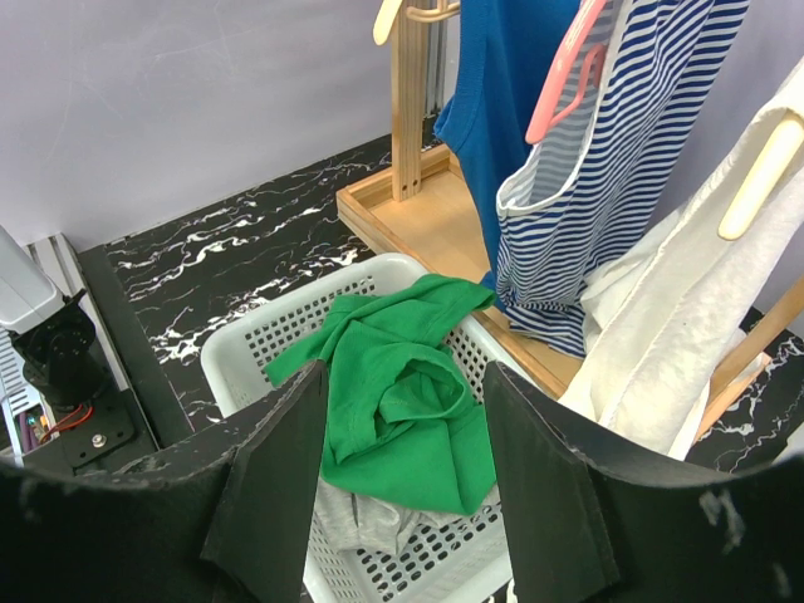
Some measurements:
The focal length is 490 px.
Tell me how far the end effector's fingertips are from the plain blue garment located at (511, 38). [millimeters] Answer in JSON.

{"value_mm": 340}

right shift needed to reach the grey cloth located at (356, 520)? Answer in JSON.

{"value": false}

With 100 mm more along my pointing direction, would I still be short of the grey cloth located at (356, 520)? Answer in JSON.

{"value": false}

